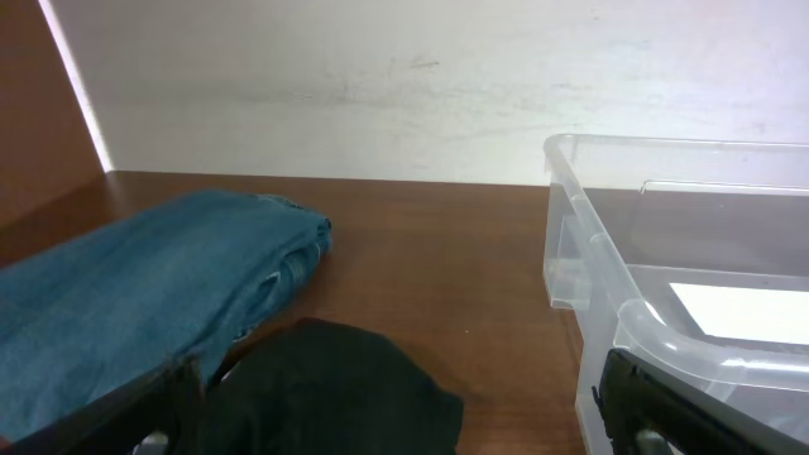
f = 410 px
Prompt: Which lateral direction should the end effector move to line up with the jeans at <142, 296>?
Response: left

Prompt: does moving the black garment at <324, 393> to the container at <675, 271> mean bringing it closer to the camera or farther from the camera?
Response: farther

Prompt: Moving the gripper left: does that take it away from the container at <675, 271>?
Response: yes

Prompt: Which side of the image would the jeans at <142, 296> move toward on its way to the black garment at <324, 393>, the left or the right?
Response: right

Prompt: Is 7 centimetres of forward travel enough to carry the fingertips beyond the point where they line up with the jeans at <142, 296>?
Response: no

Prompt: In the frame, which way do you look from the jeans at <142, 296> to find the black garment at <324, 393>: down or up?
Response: down

